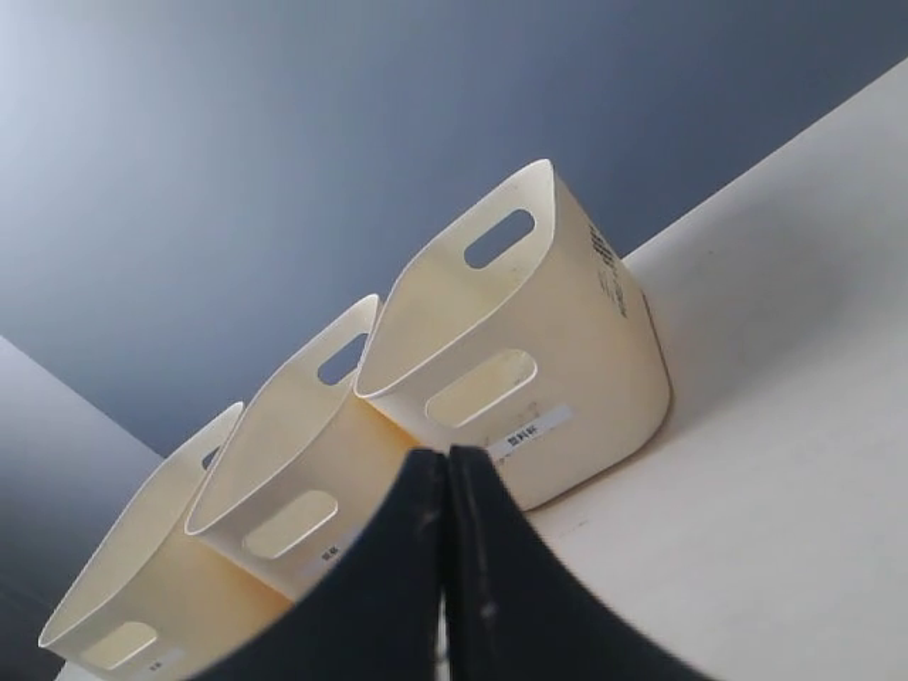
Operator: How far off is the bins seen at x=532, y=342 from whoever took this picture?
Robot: It's 0.411 meters away.
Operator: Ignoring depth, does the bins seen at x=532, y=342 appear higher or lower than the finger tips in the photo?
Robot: The bins seen at x=532, y=342 is higher in the photo.
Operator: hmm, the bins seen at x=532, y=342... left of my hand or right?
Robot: That's right.
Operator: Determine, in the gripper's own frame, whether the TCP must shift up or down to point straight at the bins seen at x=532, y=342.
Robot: Move down.
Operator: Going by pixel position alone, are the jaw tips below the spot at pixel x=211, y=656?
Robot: No.
